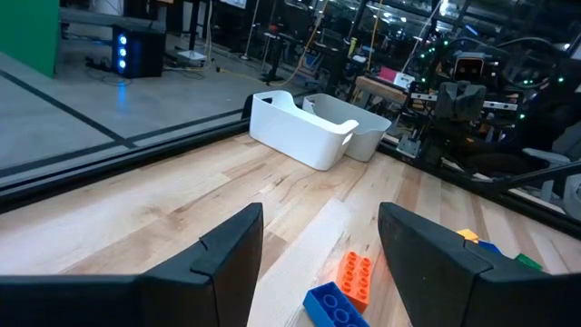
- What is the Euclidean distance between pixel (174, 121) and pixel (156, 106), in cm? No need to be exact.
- ~26 centimeters.
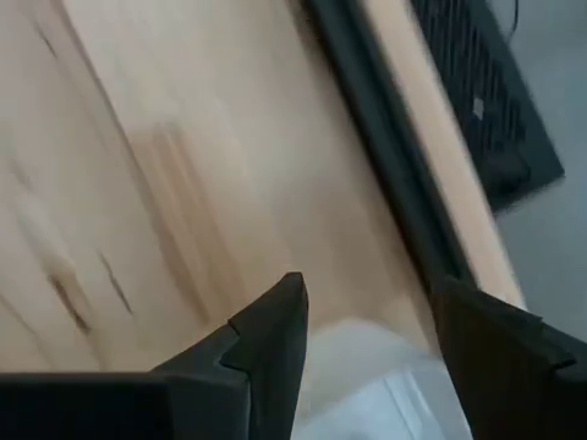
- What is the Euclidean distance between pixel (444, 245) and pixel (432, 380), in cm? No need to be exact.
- ~7 centimeters.
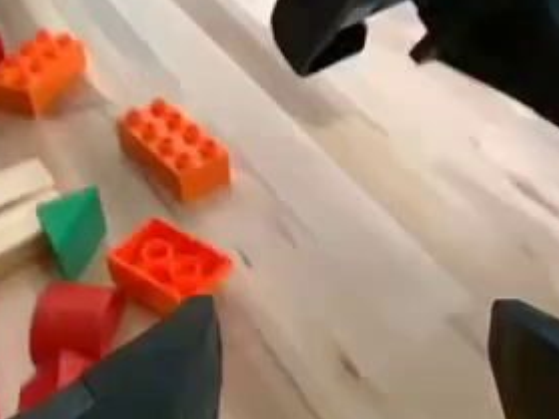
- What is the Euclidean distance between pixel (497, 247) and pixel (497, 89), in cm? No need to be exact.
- ~14 centimeters.
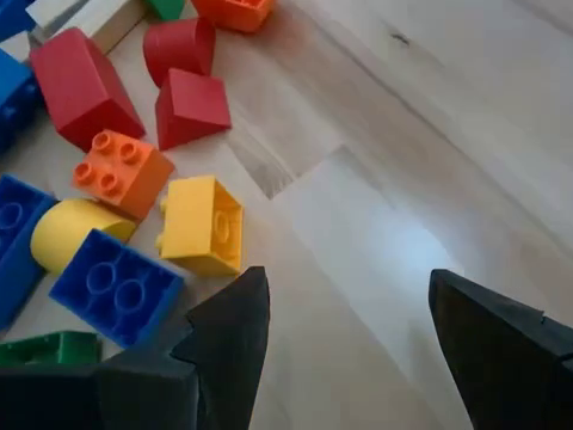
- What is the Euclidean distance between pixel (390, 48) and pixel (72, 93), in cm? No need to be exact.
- ~16 centimeters.
